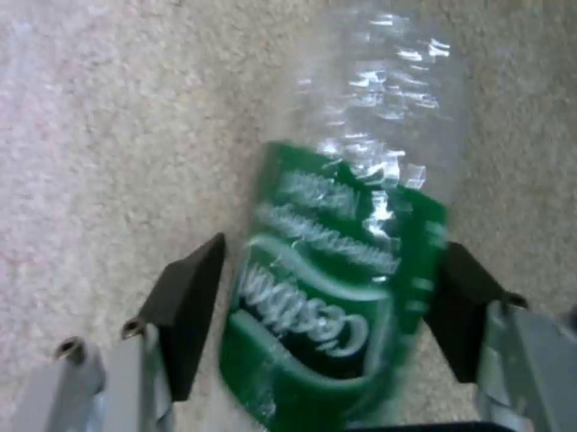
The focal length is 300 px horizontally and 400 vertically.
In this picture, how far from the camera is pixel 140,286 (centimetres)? ~12.6 centimetres
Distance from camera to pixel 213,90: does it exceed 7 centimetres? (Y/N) Y
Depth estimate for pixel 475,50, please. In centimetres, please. ~14.0 centimetres
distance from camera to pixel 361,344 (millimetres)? ~90 millimetres
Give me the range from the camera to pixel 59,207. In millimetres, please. ~124 millimetres
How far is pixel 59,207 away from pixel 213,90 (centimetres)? ~7.5 centimetres
